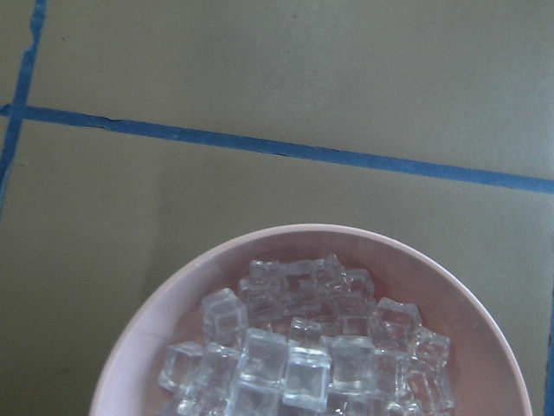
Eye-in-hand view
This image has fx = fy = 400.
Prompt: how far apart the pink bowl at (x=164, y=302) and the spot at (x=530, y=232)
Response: 26.0 cm.

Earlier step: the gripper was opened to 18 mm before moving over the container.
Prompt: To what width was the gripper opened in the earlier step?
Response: 18 mm

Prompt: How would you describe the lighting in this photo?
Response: Dim and uneven

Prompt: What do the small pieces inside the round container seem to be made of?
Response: They seem to be made of a clear material such as ice, plastic or glass.

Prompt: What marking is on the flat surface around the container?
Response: Crossing blue lines, like tape

